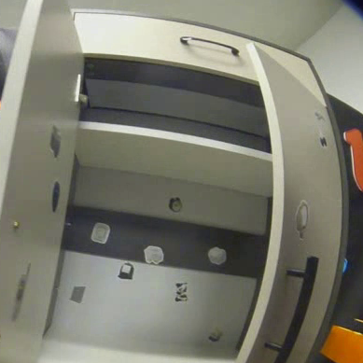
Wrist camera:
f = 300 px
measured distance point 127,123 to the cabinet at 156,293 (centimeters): 47
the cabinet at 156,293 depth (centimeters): 66
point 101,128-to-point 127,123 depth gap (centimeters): 28
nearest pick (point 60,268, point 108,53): point 108,53
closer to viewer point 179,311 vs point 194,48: point 194,48
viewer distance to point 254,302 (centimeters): 69
